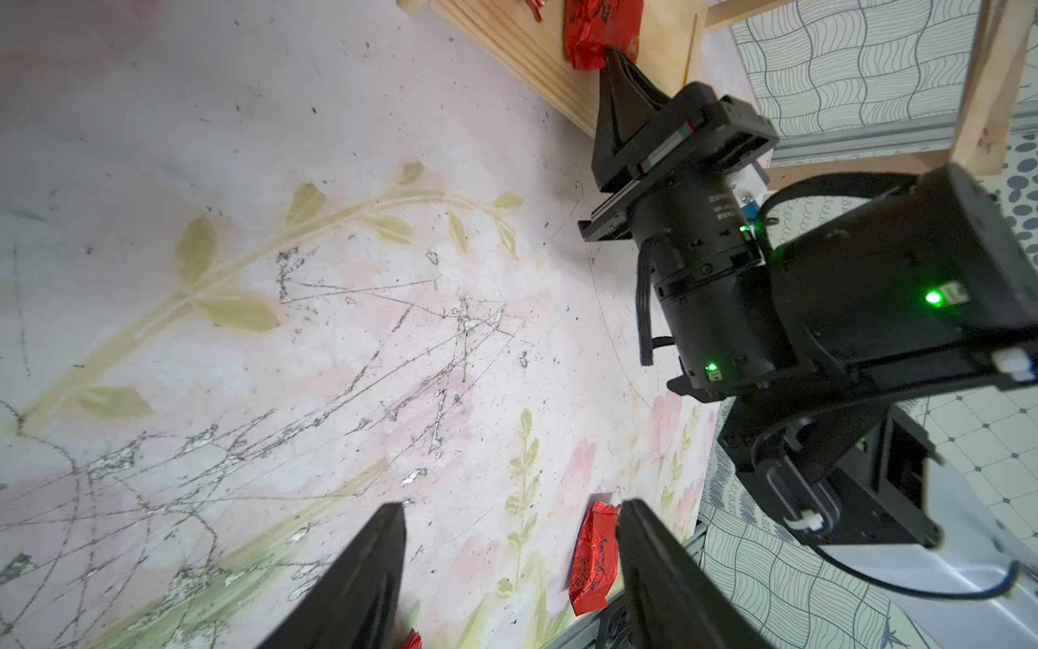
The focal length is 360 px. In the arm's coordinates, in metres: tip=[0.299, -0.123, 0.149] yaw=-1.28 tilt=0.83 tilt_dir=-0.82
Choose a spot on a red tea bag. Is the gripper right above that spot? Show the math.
Red tea bag: at (592, 577)
Spot straight below the gripper: (334, 395)
Error right in the picture ≈ 0.227 m
Error up in the picture ≈ -0.231 m
Picture right, in the arm's axes = (cos(yaw), sin(yaw)) = (cos(-1.28), sin(-1.28)) = (0.287, -0.958)
Picture up, in the arm's axes = (-sin(yaw), cos(yaw)) = (0.958, 0.287)
Move = error right × picture right + error up × picture up = 0.227 × (0.287, -0.958) + (-0.231) × (0.958, 0.287) = (-0.156, -0.284) m
Target = tip + move = (0.299, -0.123) + (-0.156, -0.284) = (0.143, -0.407) m
Distance to move = √((-0.156)² + (-0.284)²) = 0.324 m
Lined up (within 0.02 m)? 0.324 ≥ 0.02, so no
